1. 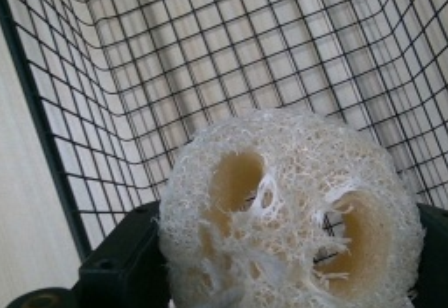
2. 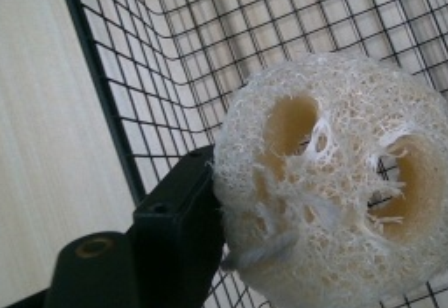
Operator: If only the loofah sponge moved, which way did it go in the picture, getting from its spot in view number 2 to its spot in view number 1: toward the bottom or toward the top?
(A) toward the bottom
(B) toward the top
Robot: A
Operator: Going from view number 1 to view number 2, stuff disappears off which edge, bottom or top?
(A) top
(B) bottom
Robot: A
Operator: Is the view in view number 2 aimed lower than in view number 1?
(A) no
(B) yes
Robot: B
